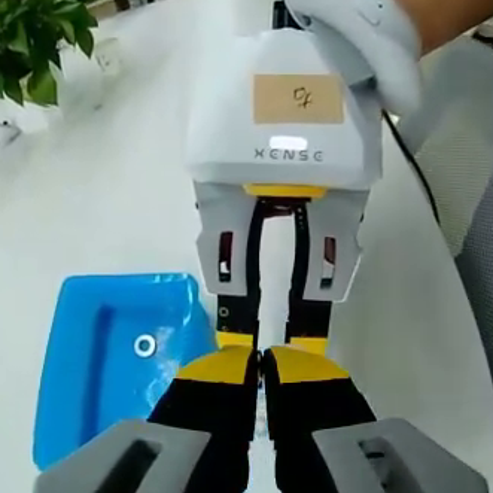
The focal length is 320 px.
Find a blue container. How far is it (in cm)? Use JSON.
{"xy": [125, 331], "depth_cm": 24.0}
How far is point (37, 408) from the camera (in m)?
0.15
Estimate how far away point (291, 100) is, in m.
0.09
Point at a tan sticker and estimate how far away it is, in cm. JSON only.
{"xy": [285, 99], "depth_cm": 8.6}
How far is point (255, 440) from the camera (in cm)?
17.7
